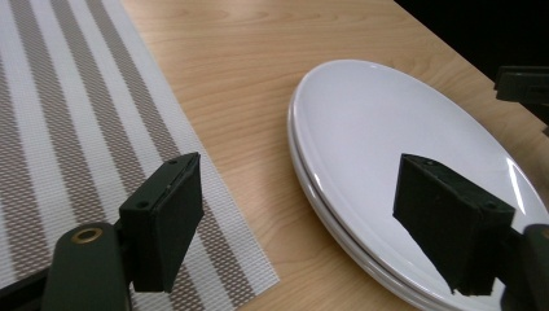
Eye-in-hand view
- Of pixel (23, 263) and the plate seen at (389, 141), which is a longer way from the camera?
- The plate seen at (389, 141).
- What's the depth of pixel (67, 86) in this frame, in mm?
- Around 163 mm.
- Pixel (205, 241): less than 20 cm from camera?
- Yes.
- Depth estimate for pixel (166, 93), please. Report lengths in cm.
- Around 18.6 cm.
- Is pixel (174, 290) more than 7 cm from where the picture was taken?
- Yes.
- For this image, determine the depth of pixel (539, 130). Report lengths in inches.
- Around 15.1 in.
